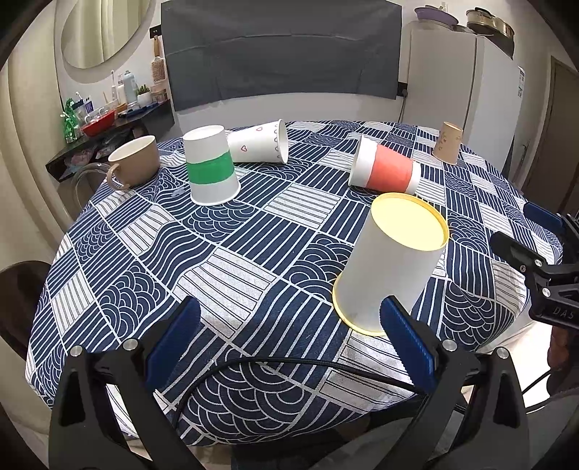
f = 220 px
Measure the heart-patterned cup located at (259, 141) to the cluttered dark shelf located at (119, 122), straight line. 783 mm
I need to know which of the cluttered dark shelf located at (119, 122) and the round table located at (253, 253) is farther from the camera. the cluttered dark shelf
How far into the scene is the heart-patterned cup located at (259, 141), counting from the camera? 312 mm
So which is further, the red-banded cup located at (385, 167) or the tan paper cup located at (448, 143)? the tan paper cup
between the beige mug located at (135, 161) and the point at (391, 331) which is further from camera the beige mug located at (135, 161)
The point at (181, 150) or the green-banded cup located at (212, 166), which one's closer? the green-banded cup located at (212, 166)
